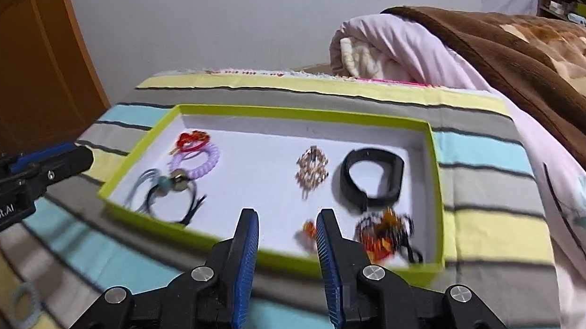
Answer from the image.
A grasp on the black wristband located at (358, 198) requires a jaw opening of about 50 mm.
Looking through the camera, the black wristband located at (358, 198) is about 216 mm away.
